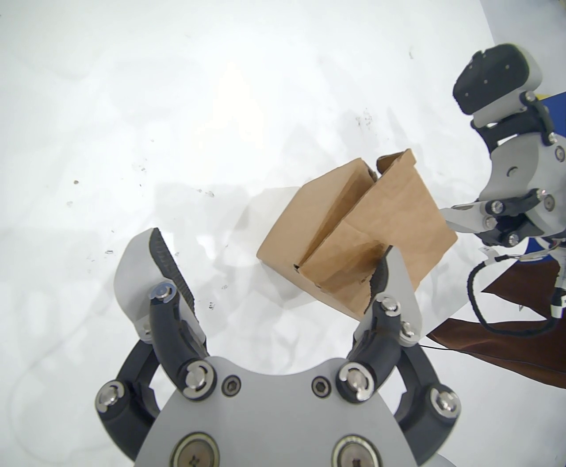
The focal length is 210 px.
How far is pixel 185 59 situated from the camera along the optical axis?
6.36 inches

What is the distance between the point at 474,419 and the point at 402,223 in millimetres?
2830

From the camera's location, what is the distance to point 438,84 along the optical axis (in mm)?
280

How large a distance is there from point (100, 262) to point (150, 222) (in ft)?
0.144

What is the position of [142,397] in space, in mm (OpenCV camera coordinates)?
(-46, 55, 69)

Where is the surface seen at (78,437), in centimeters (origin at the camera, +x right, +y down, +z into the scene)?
(-14.7, 15.0, 13.8)

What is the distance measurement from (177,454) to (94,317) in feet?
0.480

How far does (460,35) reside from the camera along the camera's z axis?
0.994ft

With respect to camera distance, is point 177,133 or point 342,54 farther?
point 342,54

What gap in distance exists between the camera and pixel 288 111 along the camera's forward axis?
196 mm

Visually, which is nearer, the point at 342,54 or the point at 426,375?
the point at 426,375

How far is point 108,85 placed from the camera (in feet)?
0.468

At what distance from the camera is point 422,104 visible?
0.266 meters

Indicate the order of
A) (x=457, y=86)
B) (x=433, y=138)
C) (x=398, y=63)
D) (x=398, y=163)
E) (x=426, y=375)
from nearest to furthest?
(x=426, y=375)
(x=398, y=163)
(x=457, y=86)
(x=398, y=63)
(x=433, y=138)

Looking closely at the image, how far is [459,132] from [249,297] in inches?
14.95

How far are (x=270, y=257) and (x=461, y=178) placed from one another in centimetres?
33.0

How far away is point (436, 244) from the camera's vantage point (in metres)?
0.132

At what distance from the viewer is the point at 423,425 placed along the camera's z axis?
0.181ft

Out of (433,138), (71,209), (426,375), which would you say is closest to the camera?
(426,375)

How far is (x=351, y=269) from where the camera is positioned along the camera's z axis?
11.8 cm

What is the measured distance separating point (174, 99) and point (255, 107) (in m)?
0.067

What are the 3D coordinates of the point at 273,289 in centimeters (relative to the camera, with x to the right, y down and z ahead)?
(-0.1, 4.7, 19.4)

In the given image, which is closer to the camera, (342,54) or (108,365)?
(108,365)
